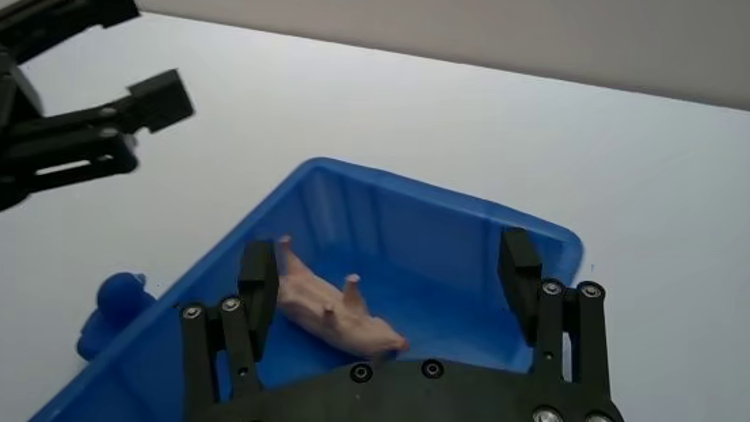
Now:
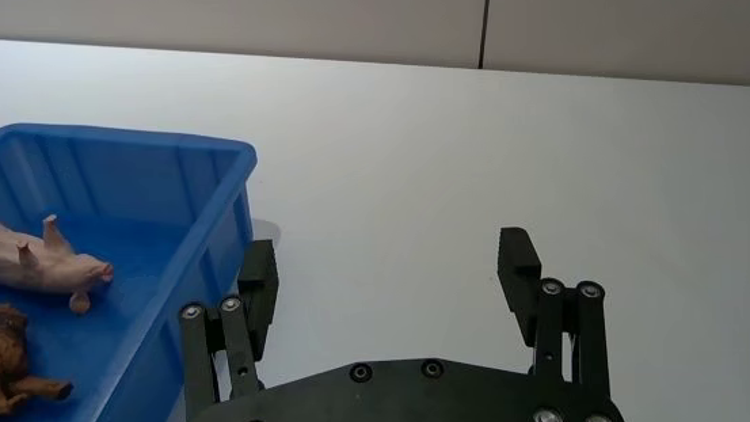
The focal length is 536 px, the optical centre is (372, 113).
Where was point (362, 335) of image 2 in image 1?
out of view
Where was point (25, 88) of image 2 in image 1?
[313, 93]
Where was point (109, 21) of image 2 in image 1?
[389, 26]
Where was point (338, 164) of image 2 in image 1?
[658, 247]
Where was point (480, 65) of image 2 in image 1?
out of view
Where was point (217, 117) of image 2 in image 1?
[503, 154]
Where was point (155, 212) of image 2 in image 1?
[445, 273]
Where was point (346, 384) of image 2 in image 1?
on the gripper
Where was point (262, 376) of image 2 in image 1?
out of view
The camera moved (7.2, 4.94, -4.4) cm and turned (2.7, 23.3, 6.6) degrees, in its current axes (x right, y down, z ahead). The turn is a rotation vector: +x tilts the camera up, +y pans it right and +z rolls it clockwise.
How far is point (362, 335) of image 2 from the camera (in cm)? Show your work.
Match in image 1: out of view, so can't triangulate
Depth ≈ 30.0 cm
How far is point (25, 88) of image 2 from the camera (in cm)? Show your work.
Match in image 1: (313, 93)
Lens distortion: small
Corrected for the turn = (313, 93) rotated by (-2.7, -23.3, -6.6) degrees = (68, 139)
Disparity in y = 139 − 88 = 51 px
Pixels from centre = 139 − 113 = 26 px
Depth = (focal length × move down − pixels from centre × move ahead) ÷ disparity = (536 × 4.94 − 26 × (-4.4)) ÷ 51 = (2647.84 − (-114.4)) ÷ 51 = 2762.24 ÷ 51 = 54.2 cm
